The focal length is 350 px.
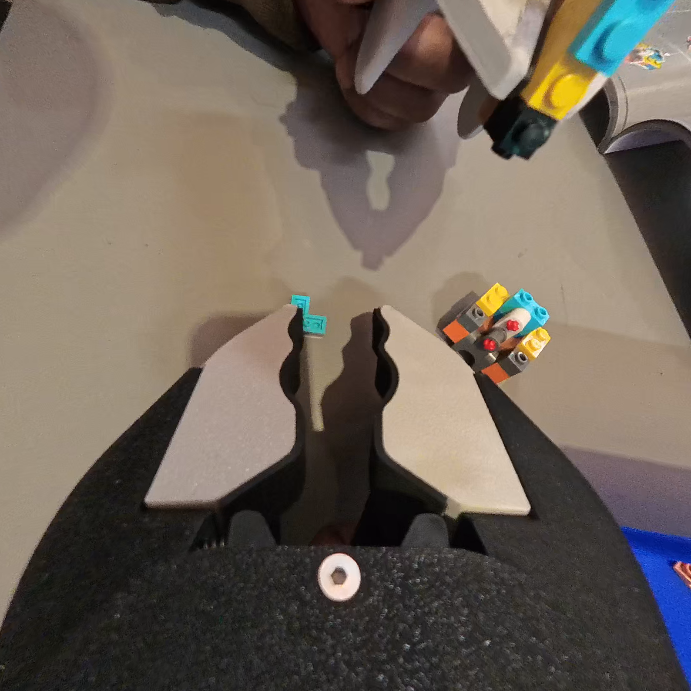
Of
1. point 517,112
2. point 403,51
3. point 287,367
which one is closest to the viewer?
point 517,112

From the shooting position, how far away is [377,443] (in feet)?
0.25

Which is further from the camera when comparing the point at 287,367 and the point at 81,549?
the point at 287,367

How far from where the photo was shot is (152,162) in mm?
162

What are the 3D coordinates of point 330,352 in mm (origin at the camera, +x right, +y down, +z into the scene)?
(-7, 2, 154)

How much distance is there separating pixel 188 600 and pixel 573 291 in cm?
19.9

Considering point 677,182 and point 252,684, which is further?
point 677,182

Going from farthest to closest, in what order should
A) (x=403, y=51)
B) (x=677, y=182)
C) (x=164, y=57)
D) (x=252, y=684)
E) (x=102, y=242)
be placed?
(x=677, y=182), (x=164, y=57), (x=102, y=242), (x=403, y=51), (x=252, y=684)

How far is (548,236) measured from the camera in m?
0.18

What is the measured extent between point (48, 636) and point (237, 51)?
0.24 metres

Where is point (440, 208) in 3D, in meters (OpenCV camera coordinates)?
(0.049, -0.072, 0.180)

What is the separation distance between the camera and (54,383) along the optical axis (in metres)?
0.14

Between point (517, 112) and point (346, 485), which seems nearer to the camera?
point (517, 112)

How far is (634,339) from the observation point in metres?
0.18

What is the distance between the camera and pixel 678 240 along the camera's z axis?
0.20 meters

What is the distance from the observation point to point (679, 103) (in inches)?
7.75

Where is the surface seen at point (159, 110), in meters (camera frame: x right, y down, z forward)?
(-0.094, -0.118, 0.169)

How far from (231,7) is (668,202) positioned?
274 millimetres

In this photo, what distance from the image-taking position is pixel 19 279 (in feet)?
0.46

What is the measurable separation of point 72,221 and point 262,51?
13.6cm

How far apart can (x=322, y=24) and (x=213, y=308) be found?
13.6 cm

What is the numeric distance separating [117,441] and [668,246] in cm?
26.7

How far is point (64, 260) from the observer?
5.73 inches
